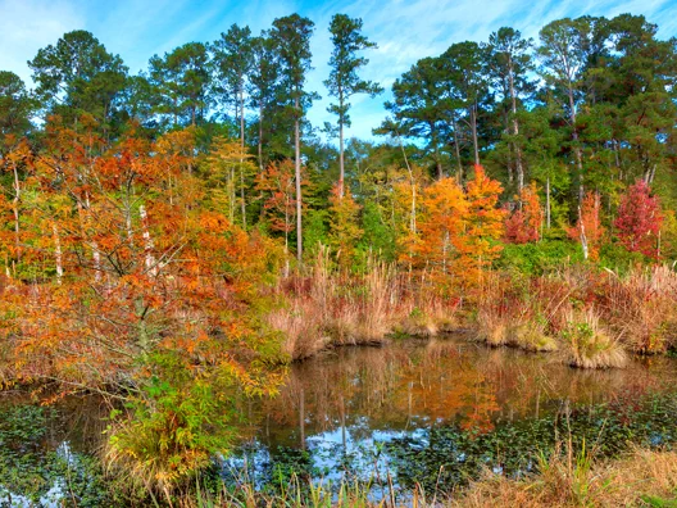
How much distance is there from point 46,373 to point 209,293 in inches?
170

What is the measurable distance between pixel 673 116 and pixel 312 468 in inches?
1094

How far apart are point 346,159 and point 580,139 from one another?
41.4 ft

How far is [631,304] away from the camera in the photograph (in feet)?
30.1

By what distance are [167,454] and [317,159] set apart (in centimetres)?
2580

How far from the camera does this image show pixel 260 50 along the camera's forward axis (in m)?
27.8

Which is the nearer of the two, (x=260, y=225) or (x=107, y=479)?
(x=107, y=479)

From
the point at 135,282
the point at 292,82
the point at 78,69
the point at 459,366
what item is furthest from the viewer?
the point at 78,69

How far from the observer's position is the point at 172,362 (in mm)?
3924

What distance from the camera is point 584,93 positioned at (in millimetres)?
27287

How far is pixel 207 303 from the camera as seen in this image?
403cm

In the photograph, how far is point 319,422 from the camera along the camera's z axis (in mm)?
5548

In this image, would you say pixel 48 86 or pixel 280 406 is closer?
pixel 280 406

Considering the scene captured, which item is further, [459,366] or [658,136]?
[658,136]

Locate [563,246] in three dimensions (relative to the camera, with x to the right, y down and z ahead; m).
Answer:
(9.61, -0.30, 21.33)

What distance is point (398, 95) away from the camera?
29.3 m

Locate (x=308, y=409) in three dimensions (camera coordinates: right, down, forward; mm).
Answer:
(-368, 1896, 6013)

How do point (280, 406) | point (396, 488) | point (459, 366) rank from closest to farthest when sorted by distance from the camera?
point (396, 488), point (280, 406), point (459, 366)

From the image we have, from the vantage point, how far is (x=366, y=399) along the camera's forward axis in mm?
6462

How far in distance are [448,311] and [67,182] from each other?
385 inches

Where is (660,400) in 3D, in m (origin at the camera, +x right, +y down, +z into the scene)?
(3.99, 1.82, 6.20)

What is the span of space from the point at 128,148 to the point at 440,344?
802 centimetres

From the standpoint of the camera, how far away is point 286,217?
76.2ft
